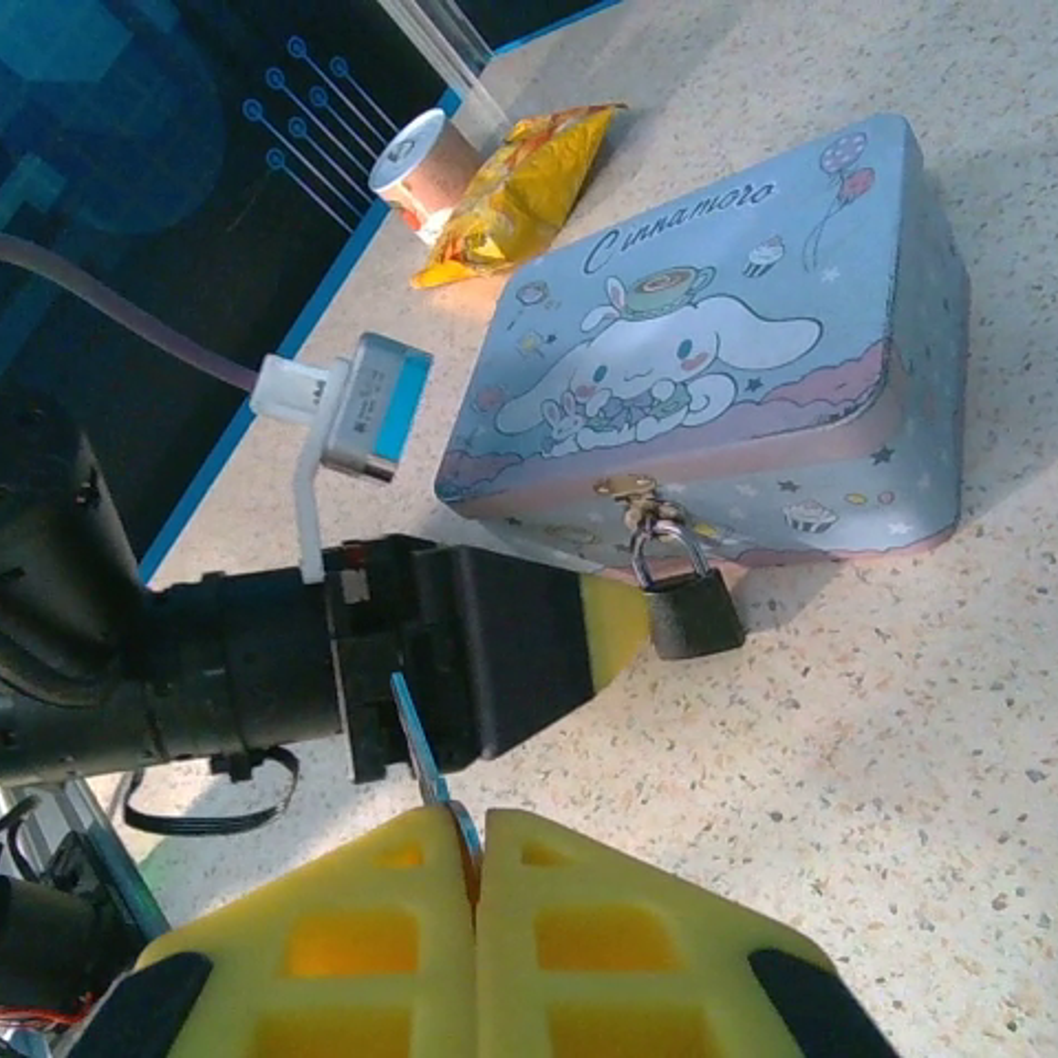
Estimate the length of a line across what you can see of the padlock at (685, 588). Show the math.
True size ≈ 4.8 cm
Edges: (668, 521), (703, 655)
Size in pixels = √((703 - 668)² + (655 - 521)²) = 138 px
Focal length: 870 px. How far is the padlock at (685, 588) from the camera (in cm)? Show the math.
Distance = focal length · true size / size in pixels = 870 · 4.8 / 138 = 30.3 cm
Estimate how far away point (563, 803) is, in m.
0.320
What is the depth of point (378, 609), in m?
0.245
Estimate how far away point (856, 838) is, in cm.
24.6
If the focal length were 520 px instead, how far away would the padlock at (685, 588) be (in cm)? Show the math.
Distance = focal length · true size / size in pixels = 520 · 4.8 / 138 = 18.1 cm
